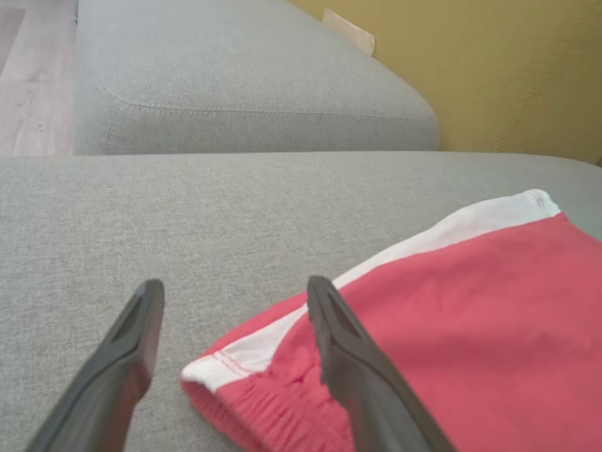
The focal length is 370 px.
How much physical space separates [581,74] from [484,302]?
555mm

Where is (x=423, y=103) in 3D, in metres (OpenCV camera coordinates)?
(0.196, -0.199, 0.668)

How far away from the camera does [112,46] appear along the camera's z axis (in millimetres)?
520

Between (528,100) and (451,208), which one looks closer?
(451,208)

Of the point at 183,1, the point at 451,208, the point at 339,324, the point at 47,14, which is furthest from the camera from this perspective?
the point at 47,14

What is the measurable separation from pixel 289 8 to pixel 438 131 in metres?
0.55

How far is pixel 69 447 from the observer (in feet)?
0.17

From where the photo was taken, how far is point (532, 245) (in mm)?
263

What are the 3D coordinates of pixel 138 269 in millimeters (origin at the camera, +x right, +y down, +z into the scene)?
(-81, 22, 175)

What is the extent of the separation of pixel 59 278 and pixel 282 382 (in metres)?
0.12

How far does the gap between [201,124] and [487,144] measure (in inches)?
18.62

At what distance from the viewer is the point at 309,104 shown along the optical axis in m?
0.53

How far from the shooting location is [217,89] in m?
0.48

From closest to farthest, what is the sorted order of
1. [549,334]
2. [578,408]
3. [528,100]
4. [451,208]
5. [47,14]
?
1. [578,408]
2. [549,334]
3. [451,208]
4. [528,100]
5. [47,14]

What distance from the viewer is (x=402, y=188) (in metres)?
0.32

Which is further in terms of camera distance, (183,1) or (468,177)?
(183,1)

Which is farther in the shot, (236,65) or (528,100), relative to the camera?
(528,100)

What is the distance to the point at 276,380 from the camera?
0.13 m

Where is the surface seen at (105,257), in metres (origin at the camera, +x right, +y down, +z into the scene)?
(-0.099, 0.016, 0.176)

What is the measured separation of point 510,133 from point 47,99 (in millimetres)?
1193

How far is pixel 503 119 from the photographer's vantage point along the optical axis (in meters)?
0.65

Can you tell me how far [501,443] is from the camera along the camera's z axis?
145mm

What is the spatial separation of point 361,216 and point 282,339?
13.9 centimetres
